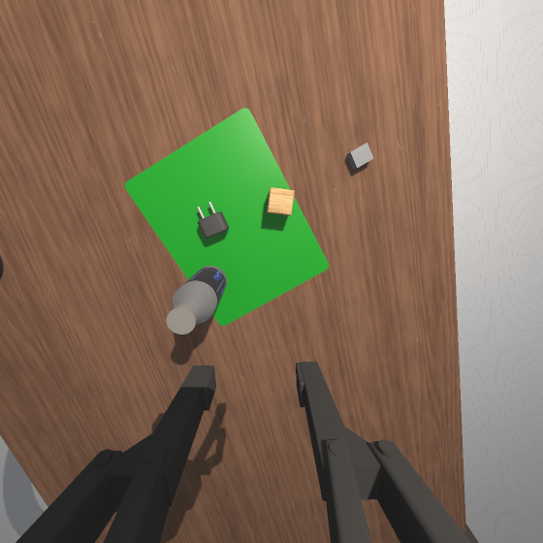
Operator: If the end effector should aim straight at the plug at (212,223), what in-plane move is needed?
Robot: Left by 0.077 metres, then up by 0.072 metres
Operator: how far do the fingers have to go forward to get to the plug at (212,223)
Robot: Approximately 0.249 metres
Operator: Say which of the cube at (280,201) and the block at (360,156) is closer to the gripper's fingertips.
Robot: The cube
